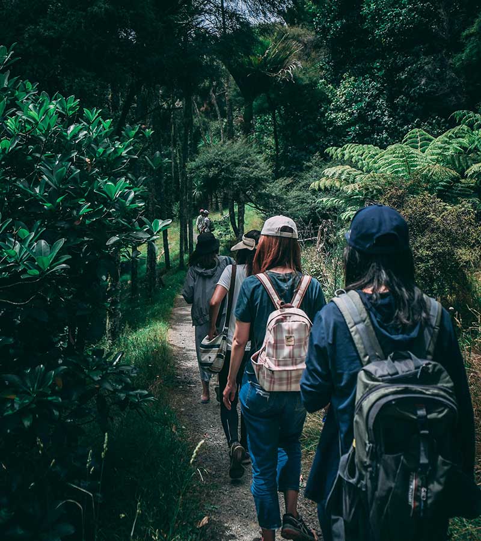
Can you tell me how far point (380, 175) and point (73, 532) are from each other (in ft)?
22.1

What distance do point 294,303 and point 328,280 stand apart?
5.81m

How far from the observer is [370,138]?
1891cm

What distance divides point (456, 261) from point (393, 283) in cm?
473

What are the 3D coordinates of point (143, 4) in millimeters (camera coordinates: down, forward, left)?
(-4124, 7270, 1505)

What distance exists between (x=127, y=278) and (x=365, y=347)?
67.7ft

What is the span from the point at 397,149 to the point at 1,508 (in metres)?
7.97

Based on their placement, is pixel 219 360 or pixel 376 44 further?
pixel 376 44

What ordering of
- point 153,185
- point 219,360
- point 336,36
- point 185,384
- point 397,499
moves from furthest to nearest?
point 336,36, point 153,185, point 185,384, point 219,360, point 397,499

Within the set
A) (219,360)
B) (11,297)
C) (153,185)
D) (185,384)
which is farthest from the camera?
(153,185)

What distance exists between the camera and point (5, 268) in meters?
2.45

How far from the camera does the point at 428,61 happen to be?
1681cm

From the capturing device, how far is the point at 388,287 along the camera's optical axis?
1792mm

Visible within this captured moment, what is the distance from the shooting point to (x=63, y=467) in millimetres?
2771

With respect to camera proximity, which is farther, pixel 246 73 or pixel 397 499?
pixel 246 73

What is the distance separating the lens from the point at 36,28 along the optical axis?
6590 mm

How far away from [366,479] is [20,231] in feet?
6.48

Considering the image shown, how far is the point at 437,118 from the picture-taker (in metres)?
16.7

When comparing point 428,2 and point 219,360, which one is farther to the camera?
point 428,2

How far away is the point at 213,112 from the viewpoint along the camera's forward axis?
34.6m

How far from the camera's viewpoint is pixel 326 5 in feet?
68.1

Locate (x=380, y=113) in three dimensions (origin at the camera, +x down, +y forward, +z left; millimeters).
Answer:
(-6265, 18688, -5570)

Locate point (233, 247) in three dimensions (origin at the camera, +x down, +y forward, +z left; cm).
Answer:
(-20, 411, 6)
